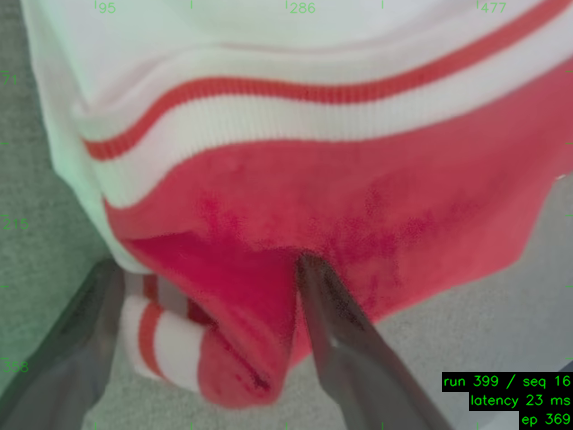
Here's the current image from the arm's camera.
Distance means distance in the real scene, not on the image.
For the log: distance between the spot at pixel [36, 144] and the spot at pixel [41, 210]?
1.2 centimetres
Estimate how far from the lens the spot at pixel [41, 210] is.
7.6 centimetres
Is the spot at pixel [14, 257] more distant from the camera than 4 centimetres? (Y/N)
Y
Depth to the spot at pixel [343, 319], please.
8.5 centimetres
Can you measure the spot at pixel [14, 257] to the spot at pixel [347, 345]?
6.2 centimetres
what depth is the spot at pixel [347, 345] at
7.9 centimetres
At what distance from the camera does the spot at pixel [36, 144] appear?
7.2 centimetres
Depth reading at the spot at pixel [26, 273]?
7.6 centimetres
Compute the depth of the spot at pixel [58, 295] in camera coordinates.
8.1 centimetres
